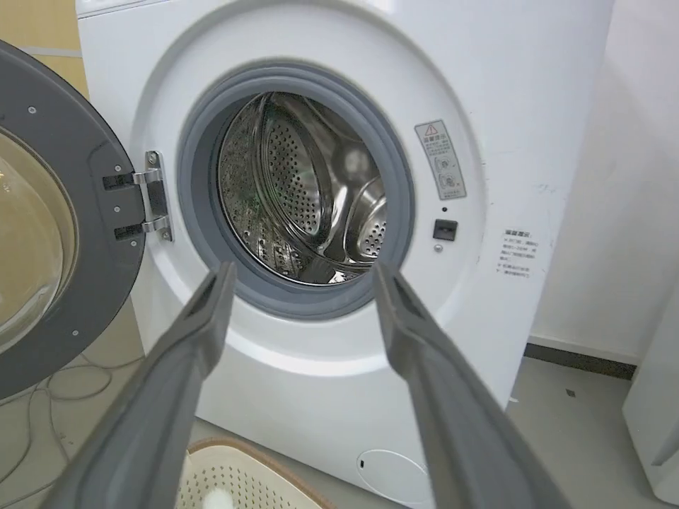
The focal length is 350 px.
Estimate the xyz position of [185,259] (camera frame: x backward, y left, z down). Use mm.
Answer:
(-537, 247, 8)

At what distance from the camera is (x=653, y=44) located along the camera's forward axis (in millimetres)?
650

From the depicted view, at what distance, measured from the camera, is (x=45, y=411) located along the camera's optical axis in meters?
0.69

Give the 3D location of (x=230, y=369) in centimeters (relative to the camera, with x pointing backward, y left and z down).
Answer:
(-56.8, 18.1, 19.2)

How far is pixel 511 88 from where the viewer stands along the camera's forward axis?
30.4cm

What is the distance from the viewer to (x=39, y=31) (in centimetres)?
78.6

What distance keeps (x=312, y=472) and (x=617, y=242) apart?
76.3 cm

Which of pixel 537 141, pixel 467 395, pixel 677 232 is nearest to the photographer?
pixel 467 395

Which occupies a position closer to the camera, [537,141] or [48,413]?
[537,141]

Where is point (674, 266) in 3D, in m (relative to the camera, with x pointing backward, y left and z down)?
(-0.756, -0.675, 0.024)

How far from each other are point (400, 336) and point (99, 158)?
1.591 ft

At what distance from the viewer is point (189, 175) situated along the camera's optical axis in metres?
0.47

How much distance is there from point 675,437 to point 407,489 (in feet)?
1.43

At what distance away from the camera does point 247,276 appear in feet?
1.75

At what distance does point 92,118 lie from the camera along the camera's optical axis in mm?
398

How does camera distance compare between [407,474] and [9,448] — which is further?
[9,448]

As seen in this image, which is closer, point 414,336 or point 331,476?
point 414,336

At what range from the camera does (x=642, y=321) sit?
0.81 metres

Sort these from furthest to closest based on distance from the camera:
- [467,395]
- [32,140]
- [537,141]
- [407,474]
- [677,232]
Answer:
[677,232] → [407,474] → [32,140] → [537,141] → [467,395]

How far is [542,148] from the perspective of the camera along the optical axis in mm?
313

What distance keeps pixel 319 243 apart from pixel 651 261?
69.8cm

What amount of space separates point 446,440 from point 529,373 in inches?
37.86

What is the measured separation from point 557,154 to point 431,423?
315 millimetres
